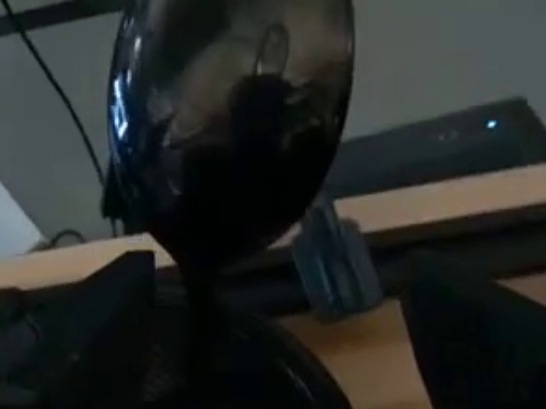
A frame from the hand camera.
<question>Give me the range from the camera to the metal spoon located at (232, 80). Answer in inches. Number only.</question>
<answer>3.8</answer>
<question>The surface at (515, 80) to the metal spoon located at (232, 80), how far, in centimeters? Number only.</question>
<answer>128.3</answer>
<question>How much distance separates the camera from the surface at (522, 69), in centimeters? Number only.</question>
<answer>126.2</answer>
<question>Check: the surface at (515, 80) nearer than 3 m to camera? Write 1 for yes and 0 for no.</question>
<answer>1</answer>
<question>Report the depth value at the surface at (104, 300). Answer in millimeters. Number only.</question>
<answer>81</answer>
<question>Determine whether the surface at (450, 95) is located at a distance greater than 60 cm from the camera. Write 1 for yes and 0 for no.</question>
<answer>1</answer>
